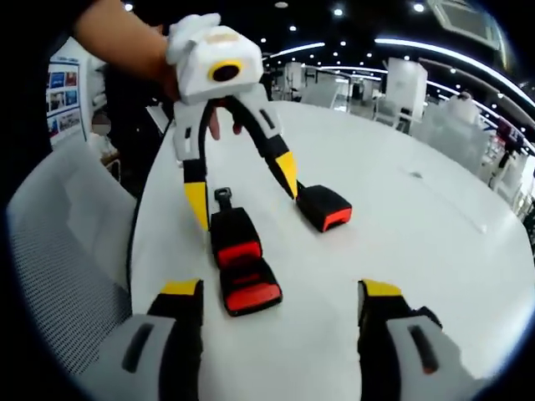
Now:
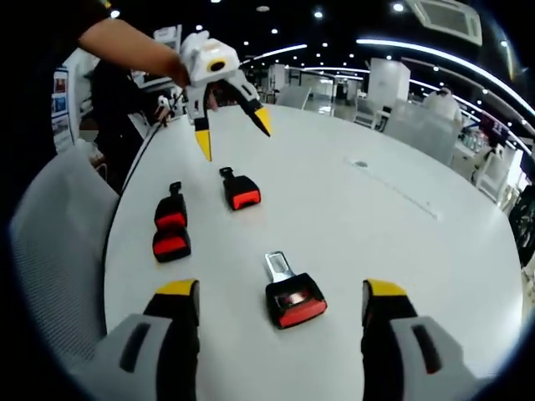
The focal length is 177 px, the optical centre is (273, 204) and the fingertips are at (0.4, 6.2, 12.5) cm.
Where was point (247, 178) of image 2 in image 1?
[326, 188]
